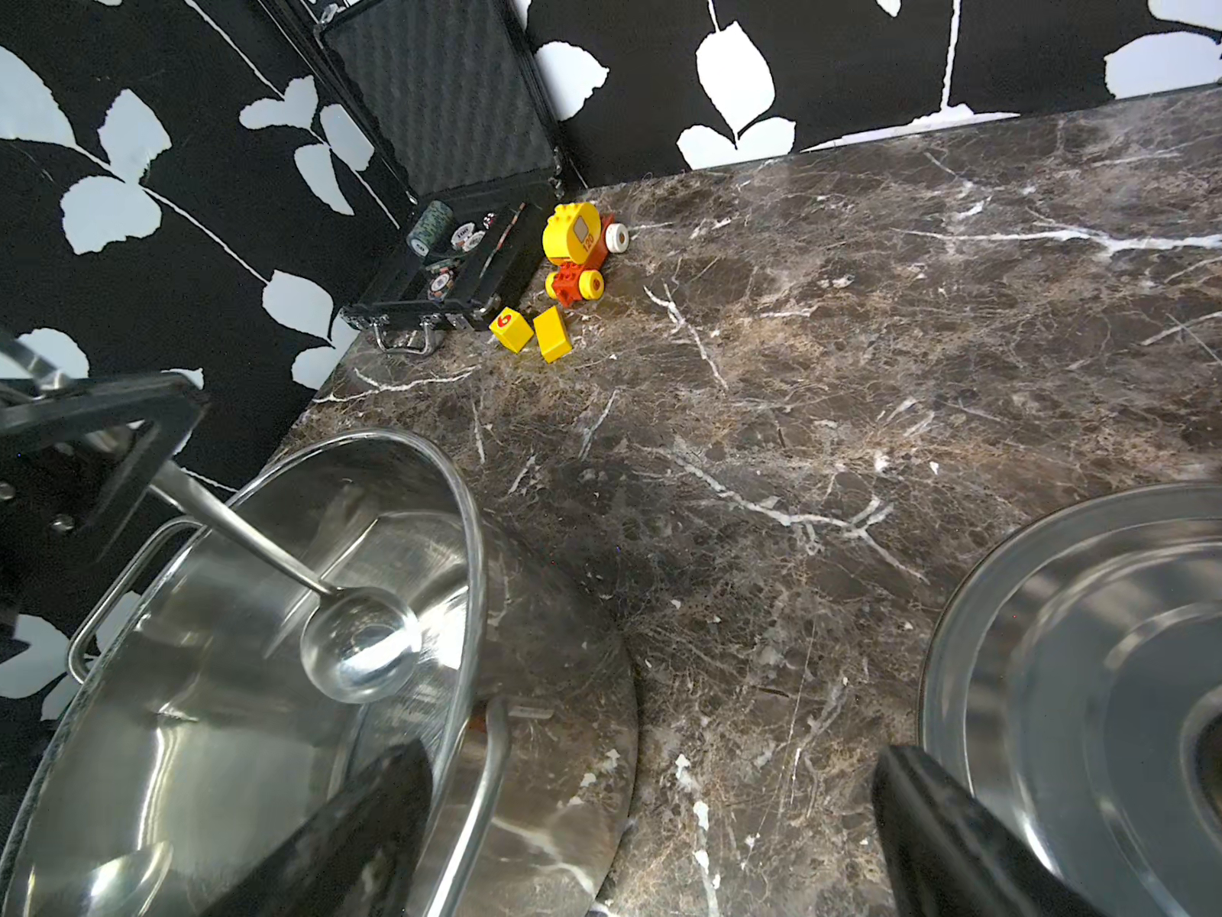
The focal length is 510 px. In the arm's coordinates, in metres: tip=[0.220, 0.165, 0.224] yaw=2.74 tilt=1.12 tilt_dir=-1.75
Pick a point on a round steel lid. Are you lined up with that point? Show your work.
Round steel lid: pixel (1158, 644)
Going straight down, the gripper lands at: (817, 823)
Error right in the image ≈ 0.162 m
Error up in the image ≈ 0.062 m
Image right, in the arm's axes = (cos(yaw), sin(yaw)) = (cos(2.74), sin(2.74)) = (-0.920, 0.391)
Image up, in the arm's axes = (-sin(yaw), cos(yaw)) = (-0.391, -0.920)
Move = error right × image right + error up × image up = 0.162 × (-0.920, 0.391) + 0.062 × (-0.391, -0.920) = (-0.173, 0.006) m
Goal = tip + move = (0.220, 0.165) + (-0.173, 0.006) = (0.047, 0.171) m
Length of the move = √((-0.173)² + 0.006²) = 0.173 m
Lined up (within 0.02 m)? 0.173 ≥ 0.02, so no
